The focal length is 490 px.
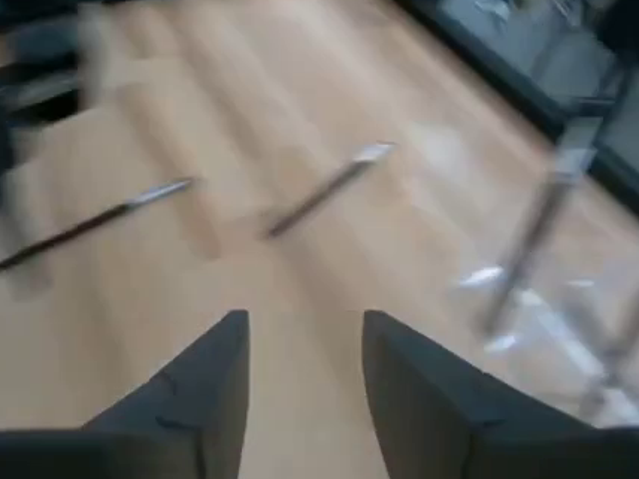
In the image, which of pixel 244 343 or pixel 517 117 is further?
pixel 517 117

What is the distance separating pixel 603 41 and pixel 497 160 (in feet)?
7.285

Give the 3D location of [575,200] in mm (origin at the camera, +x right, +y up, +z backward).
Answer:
(198, 30, -402)

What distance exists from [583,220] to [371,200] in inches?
6.41

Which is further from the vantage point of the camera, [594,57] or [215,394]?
[594,57]

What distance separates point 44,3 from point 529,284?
47.9cm

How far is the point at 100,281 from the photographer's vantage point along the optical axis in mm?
294

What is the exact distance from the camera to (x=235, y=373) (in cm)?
7.5

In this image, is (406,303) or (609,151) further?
(609,151)

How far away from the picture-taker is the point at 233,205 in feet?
1.135

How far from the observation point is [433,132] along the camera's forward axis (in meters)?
0.425

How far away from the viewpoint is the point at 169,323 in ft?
0.938

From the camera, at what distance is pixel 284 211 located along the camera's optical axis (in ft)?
1.148

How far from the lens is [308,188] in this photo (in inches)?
14.40

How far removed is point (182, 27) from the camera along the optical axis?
1.515ft

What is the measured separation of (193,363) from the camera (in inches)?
2.94

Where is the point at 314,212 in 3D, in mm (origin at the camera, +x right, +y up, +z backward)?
(-5, 19, -353)

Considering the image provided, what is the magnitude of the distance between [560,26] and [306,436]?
2474mm

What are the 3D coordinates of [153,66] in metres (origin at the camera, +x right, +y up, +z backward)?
(-0.149, 0.154, -0.421)

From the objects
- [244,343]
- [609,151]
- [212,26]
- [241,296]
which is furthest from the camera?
[212,26]

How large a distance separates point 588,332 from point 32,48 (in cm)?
35.6

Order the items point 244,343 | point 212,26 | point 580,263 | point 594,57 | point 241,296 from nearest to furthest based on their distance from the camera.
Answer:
point 244,343, point 241,296, point 580,263, point 212,26, point 594,57

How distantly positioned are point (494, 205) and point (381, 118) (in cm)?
11.8
